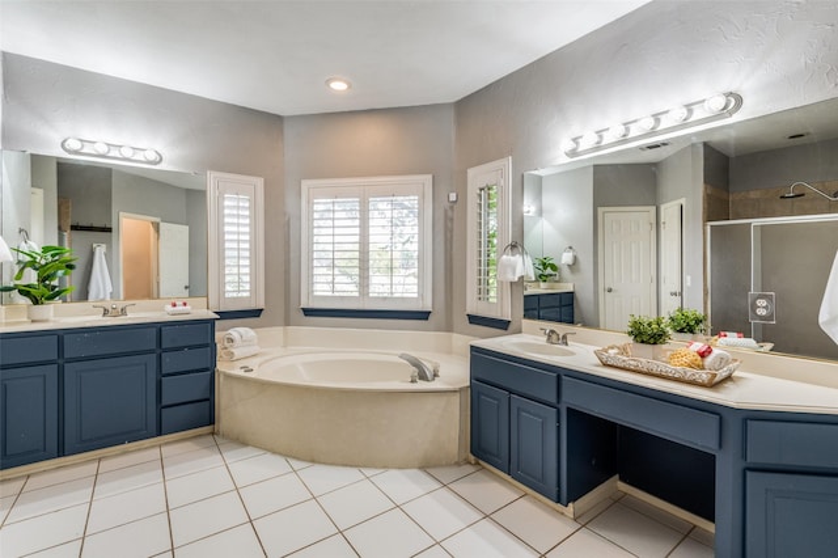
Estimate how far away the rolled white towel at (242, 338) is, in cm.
311.7
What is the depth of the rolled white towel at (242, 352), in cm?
307.6
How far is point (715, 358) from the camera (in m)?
1.605
